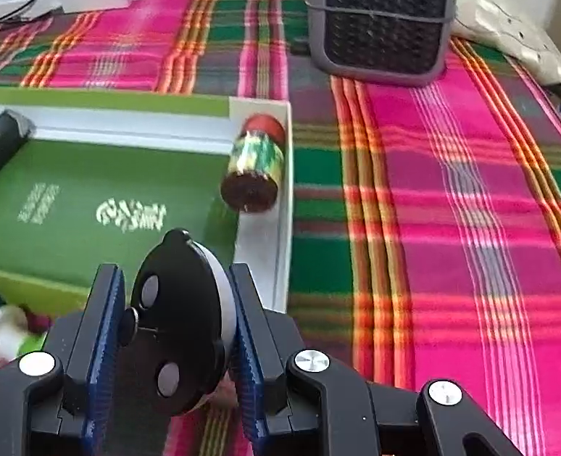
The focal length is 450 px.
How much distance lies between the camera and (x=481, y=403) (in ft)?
0.615

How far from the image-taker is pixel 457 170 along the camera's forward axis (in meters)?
0.290

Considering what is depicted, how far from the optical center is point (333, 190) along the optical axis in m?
0.271

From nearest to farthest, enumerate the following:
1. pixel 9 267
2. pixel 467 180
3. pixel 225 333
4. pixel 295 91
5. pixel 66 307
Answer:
pixel 225 333 < pixel 66 307 < pixel 9 267 < pixel 467 180 < pixel 295 91

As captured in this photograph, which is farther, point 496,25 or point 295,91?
point 496,25

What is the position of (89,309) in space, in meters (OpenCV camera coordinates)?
(-0.042, 0.020, 0.094)

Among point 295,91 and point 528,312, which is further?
point 295,91

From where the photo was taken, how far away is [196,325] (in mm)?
101

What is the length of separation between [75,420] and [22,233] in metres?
0.192

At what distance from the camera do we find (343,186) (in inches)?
10.73

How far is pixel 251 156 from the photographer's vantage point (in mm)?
237

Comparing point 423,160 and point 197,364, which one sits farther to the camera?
point 423,160

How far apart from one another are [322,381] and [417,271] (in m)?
0.167

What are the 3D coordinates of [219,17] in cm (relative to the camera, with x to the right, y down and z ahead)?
(-5.7, -22.0, 43.0)

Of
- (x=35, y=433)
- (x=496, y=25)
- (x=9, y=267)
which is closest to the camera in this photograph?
(x=35, y=433)

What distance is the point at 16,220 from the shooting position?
22.7 cm

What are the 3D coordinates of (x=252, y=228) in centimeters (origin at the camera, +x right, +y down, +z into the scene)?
(-1.5, 0.0, 24.5)

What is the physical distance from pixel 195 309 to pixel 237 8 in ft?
1.418

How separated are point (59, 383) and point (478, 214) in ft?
0.834

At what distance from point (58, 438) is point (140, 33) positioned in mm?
422

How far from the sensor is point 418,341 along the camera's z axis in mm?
209

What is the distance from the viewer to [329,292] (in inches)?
8.83

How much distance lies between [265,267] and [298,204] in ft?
0.165
